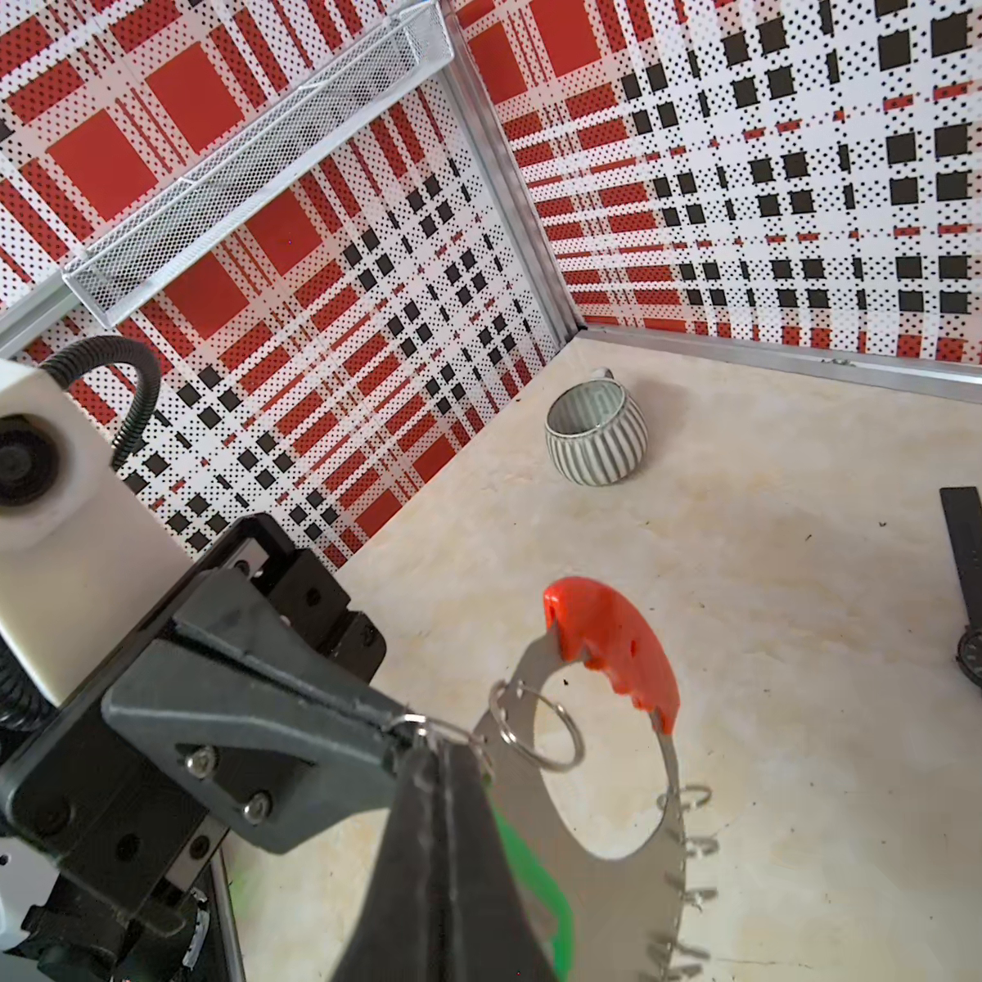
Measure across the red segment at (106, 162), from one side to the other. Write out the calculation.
True span: about 6.6 cm
Edges: (77, 186), (131, 144)
Apparent span = sqrt((131 - 77)^2 + (186 - 144)^2) = 68 px
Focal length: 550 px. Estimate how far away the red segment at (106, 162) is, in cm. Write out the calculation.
Depth = focal length * true span / apparent span = 550 * 6.6 / 68 = 53.4 cm
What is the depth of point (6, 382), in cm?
12.1
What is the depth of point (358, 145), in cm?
66.8
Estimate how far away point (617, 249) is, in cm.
70.9
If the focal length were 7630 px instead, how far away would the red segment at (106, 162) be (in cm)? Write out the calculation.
Depth = focal length * true span / apparent span = 7630 * 6.6 / 68 = 740.6 cm
